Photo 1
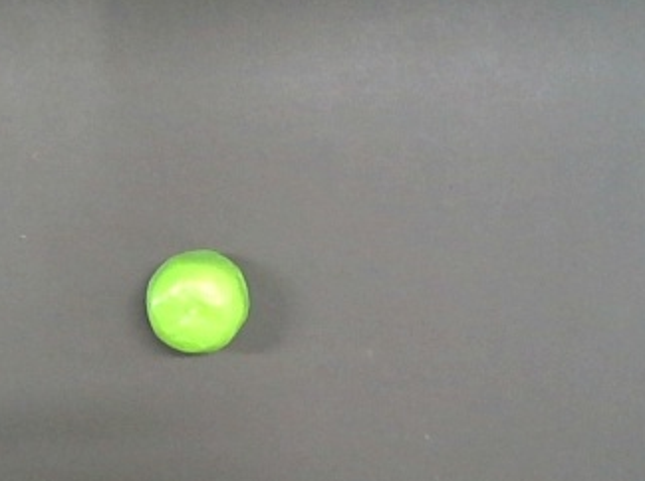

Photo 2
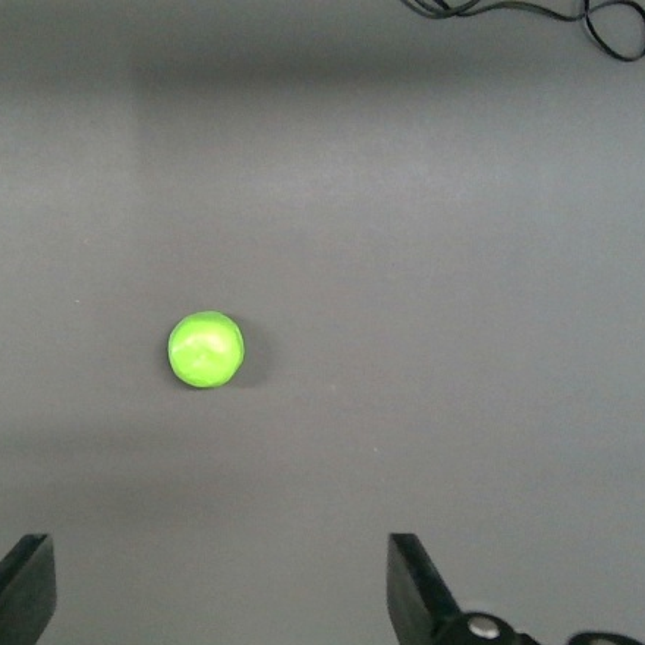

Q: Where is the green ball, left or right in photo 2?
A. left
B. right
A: A. left
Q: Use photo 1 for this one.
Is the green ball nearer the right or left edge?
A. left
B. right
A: A. left
